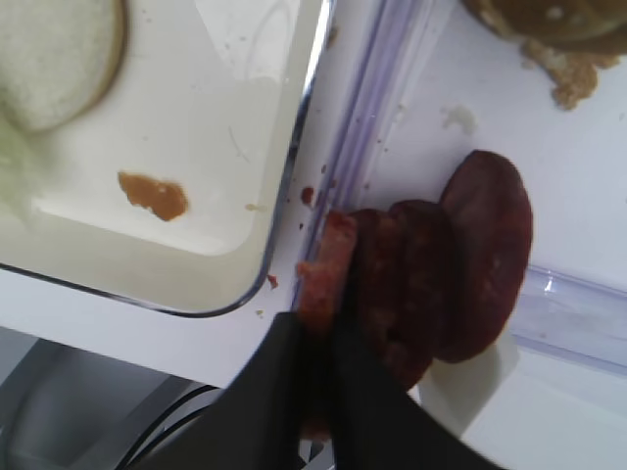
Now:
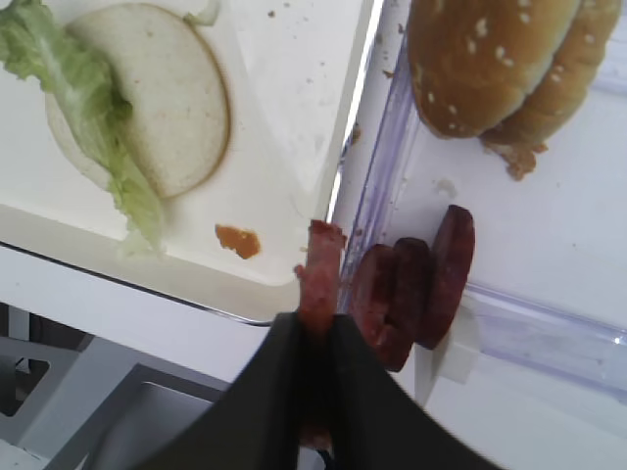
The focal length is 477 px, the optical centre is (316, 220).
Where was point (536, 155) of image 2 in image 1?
[599, 71]
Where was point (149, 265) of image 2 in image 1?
[22, 232]
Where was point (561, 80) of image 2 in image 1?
out of view
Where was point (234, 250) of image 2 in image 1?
[149, 208]
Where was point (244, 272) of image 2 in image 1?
[164, 238]
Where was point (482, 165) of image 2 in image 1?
[519, 87]
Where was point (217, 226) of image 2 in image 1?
[122, 175]
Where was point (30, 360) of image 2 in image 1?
out of view
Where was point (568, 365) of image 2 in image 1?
[593, 348]
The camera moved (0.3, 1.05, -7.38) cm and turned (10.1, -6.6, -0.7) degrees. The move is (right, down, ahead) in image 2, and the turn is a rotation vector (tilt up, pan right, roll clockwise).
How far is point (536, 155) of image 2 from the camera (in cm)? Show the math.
Match in image 1: (599, 71)
Lens distortion: small
Without the rotation = (599, 71) rotated by (-10.1, 6.6, 0.7) degrees = (667, 155)
Parallax in x = 667 - 536 = 131 px
Pixels from centre = 667 - 316 = 351 px
Depth = (focal length * move right - pixels from centre * move ahead) / parallax = (477 * 0.3 - 351 * (-7.38)) / 131 = (143.1 - (-2590.38)) / 131 = 2733.48 / 131 = 20.9 cm
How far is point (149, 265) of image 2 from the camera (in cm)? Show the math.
Match in image 1: (22, 232)
Lens distortion: small
Without the rotation = (22, 232) rotated by (-10.1, 6.6, 0.7) degrees = (88, 311)
Parallax in x = 88 - 149 = -61 px
Pixels from centre = 88 - 316 = -228 px
Depth = (focal length * move right - pixels from centre * move ahead) / parallax = (477 * 0.3 - (-228) * (-7.38)) / (-61) = (143.1 - 1682.64) / (-61) = -1539.54 / (-61) = 25.2 cm
